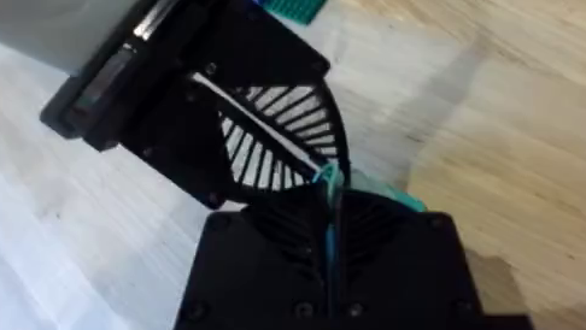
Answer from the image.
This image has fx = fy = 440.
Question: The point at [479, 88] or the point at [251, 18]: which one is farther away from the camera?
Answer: The point at [479, 88].

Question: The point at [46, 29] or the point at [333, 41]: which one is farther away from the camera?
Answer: The point at [333, 41].

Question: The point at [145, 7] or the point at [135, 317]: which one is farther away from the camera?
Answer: The point at [135, 317].

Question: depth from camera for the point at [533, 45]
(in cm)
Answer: 29.3cm.

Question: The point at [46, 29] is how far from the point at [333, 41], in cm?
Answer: 25.1cm.

